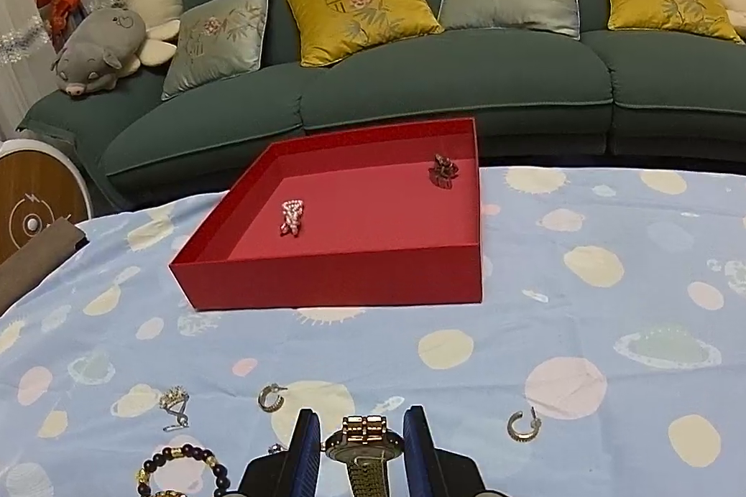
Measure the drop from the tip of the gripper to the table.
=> 9.6 centimeters.
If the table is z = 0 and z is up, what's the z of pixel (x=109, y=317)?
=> 0.0 centimeters.
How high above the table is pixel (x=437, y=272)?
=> 2.9 centimeters.
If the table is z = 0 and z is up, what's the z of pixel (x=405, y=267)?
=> 3.4 centimeters.
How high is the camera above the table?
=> 20.7 centimeters.
